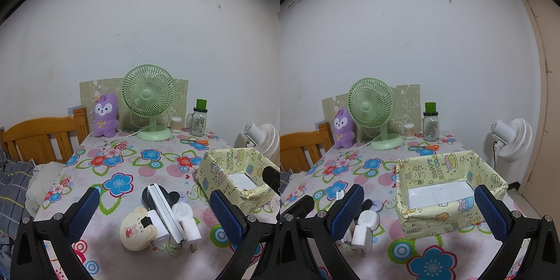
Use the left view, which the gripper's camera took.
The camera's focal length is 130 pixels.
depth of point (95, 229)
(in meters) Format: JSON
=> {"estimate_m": 0.210}
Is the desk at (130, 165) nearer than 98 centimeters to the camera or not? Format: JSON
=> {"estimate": true}
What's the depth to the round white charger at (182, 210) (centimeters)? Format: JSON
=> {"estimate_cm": 22.6}
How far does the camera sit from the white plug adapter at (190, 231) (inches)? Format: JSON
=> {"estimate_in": 6.6}
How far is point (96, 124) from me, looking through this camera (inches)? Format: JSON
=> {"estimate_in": 24.6}
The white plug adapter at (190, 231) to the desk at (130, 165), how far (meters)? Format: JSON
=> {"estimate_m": 0.281}
